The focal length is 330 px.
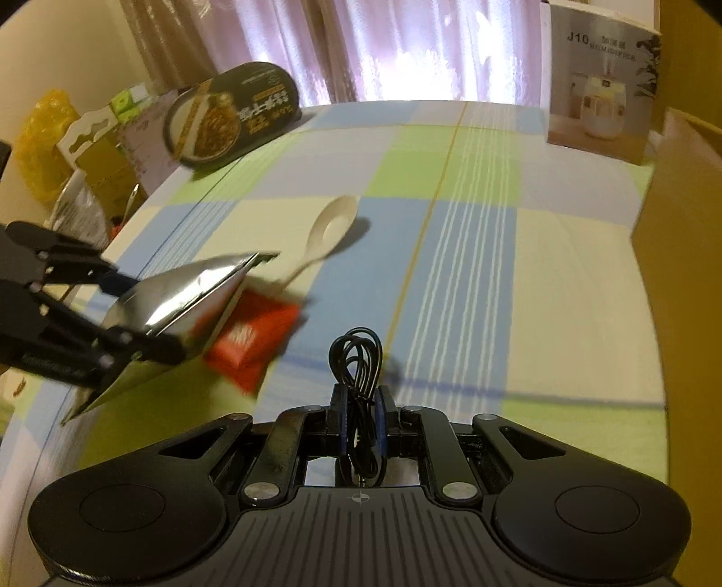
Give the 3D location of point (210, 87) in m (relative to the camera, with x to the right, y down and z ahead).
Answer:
(-0.203, -0.308, 0.356)

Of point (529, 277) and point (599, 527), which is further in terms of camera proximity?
point (529, 277)

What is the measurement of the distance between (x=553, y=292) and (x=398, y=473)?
6.20 inches

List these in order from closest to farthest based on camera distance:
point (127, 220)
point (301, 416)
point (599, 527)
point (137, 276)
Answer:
1. point (599, 527)
2. point (301, 416)
3. point (137, 276)
4. point (127, 220)

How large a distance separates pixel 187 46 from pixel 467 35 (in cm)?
125.2

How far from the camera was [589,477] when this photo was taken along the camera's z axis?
0.166 ft

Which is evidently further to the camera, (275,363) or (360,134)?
(360,134)

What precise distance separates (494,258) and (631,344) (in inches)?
4.71

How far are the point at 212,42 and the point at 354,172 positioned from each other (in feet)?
4.60

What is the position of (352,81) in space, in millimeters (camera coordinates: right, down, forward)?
(-25, -893, 1089)

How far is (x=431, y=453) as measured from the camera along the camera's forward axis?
0.07 meters

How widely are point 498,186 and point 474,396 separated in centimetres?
20.8

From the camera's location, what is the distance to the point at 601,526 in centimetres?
3.8

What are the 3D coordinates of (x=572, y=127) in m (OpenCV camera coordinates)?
(0.247, -0.214, 0.288)

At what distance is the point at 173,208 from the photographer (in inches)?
15.14

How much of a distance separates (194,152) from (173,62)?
147.0 cm

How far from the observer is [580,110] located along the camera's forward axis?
26.7 centimetres

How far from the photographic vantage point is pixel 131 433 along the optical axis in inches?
7.90

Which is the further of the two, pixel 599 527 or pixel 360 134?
pixel 360 134

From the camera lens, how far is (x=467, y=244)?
0.809 ft

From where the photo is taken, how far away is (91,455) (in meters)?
0.19

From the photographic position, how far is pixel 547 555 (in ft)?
0.12

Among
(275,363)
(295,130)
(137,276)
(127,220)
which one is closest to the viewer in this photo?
(275,363)
